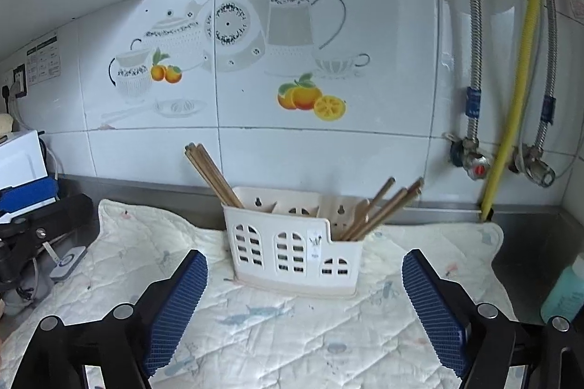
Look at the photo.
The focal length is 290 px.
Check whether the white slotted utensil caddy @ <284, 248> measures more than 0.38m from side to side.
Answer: nope
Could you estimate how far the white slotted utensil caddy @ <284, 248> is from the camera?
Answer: The range from the camera to the white slotted utensil caddy @ <284, 248> is 15in.
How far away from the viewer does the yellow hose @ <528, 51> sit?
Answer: Measured from the camera, the yellow hose @ <528, 51> is 11in away.
